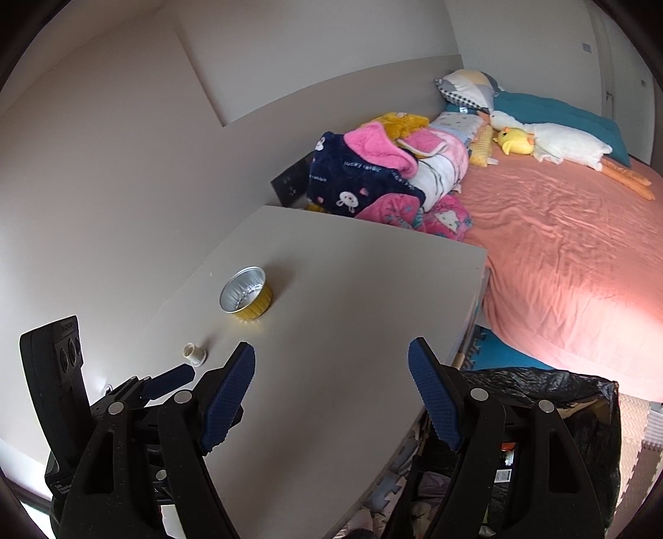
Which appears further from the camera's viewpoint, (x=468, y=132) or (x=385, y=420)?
(x=468, y=132)

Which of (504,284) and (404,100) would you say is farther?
(404,100)

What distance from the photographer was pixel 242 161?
50.4 cm

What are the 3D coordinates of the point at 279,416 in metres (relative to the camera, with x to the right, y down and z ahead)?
(-0.058, 0.151, 0.249)

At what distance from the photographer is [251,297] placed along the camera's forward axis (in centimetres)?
37.7

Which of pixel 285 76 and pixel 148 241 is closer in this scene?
pixel 148 241

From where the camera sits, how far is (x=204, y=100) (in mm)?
375

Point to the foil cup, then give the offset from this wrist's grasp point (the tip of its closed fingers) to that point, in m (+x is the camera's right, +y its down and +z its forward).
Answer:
(245, 293), offset (-0.135, -0.014, 0.254)

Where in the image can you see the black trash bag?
(580,398)

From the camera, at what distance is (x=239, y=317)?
35.7 centimetres

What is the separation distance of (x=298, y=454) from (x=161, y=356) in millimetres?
309

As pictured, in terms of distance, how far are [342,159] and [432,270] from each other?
1.179ft

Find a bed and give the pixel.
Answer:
[580,232]

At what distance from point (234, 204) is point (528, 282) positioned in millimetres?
807

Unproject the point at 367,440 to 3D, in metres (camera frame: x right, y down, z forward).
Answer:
(0.034, 0.155, 0.208)

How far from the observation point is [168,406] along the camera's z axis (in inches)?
2.57

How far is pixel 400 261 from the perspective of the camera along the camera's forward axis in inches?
13.41

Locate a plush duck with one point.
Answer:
[551,143]

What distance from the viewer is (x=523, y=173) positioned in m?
0.81

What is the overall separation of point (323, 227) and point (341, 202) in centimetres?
14.9

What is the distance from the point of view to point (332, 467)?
19.8cm
